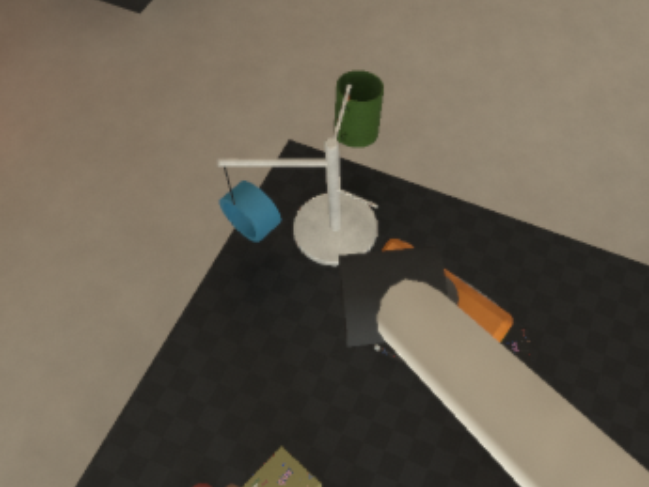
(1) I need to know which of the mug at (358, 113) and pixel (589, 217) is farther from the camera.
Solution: pixel (589, 217)
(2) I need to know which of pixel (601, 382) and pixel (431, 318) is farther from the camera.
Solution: pixel (601, 382)
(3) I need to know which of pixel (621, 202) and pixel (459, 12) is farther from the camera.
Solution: pixel (459, 12)
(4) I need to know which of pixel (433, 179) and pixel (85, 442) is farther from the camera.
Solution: pixel (433, 179)
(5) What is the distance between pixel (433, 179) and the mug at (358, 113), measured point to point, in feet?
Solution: ~3.1 ft
